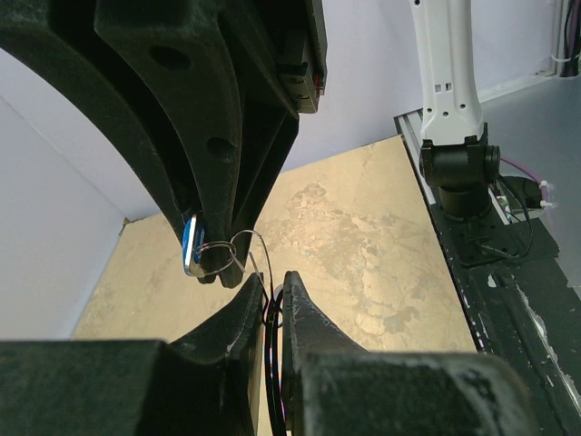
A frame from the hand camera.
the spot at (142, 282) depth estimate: 71.9 cm
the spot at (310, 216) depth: 65.2 cm
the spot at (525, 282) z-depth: 41.3 cm
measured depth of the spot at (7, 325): 62.6 cm
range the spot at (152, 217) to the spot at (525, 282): 79.0 cm
